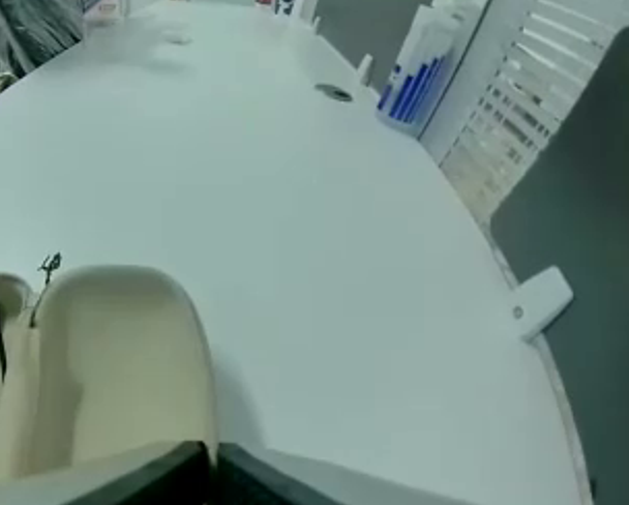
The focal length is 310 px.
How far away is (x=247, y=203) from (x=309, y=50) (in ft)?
2.172

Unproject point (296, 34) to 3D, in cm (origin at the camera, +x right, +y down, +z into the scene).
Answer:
(-1.5, -64.0, 84.6)

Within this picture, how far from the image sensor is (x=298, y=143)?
34.0cm

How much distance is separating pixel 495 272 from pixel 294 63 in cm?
52.4

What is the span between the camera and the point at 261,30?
2.539 feet

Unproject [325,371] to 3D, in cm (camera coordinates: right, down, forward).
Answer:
(0.8, 6.5, 16.9)

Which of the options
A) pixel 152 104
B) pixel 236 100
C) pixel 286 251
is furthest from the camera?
pixel 236 100

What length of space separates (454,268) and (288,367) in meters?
0.192

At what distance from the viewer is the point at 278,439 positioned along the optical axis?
134 millimetres

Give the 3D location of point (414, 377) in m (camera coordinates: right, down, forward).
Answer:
(0.065, 0.075, 0.191)

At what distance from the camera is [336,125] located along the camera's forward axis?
415 mm

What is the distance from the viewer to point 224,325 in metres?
0.162

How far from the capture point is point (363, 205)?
0.974 ft

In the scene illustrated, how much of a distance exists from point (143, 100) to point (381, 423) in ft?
1.265

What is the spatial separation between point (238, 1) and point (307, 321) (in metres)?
1.395

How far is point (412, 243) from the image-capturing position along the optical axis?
0.941 ft

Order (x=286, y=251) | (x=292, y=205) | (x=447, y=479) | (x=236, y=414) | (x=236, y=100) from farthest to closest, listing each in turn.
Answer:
(x=236, y=100) > (x=292, y=205) > (x=286, y=251) > (x=447, y=479) > (x=236, y=414)

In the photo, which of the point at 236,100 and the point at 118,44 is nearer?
the point at 236,100

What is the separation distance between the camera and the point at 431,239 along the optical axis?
0.996 ft

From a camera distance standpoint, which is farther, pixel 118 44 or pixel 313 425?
pixel 118 44

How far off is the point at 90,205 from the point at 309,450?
8.20 inches

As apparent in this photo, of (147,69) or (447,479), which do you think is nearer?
(447,479)

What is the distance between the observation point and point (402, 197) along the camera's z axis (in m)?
0.338
